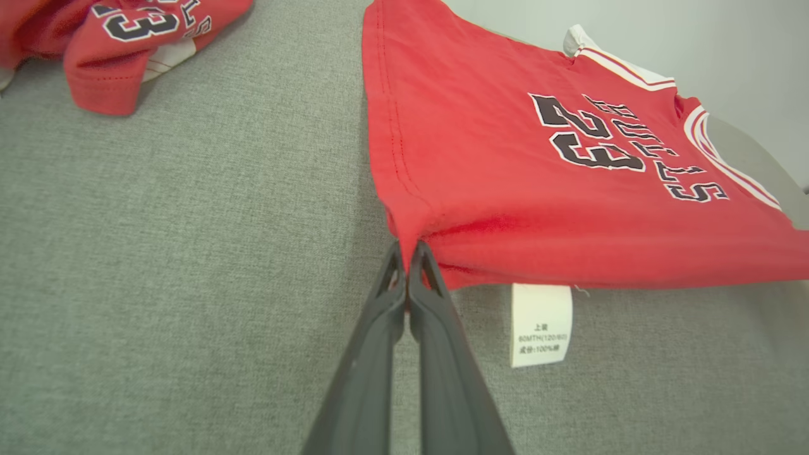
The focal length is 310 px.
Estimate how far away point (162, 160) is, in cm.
14.4
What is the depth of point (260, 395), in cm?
11.7
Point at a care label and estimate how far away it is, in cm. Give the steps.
Position in the image: (541, 325)
Endpoints: (540, 364), (542, 285)
Span in the image = sqrt((542 - 540)^2 + (364 - 285)^2) = 79 px
True span: about 3.0 cm
Distance = focal length * true span / span in the image = 310 * 3.0 / 79 = 11.8 cm
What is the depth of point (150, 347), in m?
0.114
